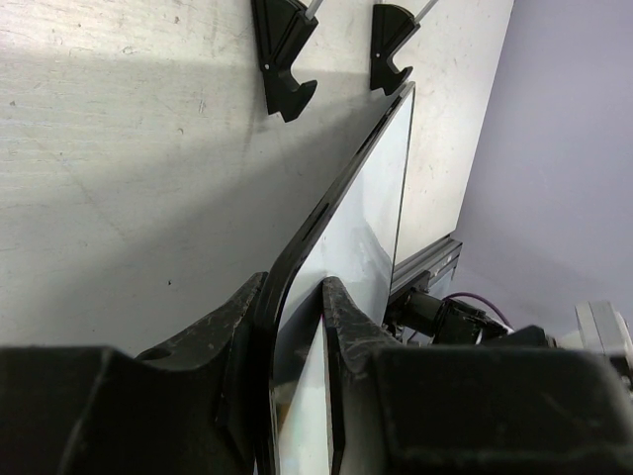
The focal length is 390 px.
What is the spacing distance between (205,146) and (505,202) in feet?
2.328

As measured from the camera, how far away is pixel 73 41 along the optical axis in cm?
16.4

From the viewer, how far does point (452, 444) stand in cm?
3.0

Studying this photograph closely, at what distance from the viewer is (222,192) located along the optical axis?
0.846ft

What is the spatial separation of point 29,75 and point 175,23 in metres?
0.075

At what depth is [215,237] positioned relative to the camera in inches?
10.45

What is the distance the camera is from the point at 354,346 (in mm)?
80

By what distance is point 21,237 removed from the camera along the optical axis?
171 millimetres

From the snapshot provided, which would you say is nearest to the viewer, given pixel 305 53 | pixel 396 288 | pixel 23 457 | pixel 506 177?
pixel 23 457

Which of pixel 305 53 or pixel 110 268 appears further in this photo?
pixel 305 53

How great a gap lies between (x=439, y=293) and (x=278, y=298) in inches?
31.05

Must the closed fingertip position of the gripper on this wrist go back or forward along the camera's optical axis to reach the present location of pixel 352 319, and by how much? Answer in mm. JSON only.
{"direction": "back", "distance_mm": 50}

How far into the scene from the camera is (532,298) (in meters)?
0.793

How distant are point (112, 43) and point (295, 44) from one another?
10.1cm

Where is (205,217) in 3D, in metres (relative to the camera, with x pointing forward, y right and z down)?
(0.253, -0.068, -0.016)

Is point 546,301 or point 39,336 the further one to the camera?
point 546,301

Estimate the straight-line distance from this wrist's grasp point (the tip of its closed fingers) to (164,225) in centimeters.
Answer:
11.7

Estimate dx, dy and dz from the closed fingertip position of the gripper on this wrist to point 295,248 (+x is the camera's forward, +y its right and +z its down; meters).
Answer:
(-0.019, 0.001, -0.014)

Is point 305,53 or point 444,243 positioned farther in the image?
point 444,243

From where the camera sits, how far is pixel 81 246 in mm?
194

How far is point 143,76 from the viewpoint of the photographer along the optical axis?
19.2 centimetres

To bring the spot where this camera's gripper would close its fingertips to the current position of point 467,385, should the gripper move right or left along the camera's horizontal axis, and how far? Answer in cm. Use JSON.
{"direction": "right", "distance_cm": 1.9}

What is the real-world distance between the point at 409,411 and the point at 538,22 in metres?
0.854

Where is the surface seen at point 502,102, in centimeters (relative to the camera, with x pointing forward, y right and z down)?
(73.6, 37.0, -26.5)

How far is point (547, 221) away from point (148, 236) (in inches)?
29.86

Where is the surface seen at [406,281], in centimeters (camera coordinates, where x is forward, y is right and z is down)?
(62.9, 15.7, 6.5)

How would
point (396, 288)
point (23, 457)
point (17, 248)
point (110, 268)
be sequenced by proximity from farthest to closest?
point (396, 288), point (110, 268), point (17, 248), point (23, 457)
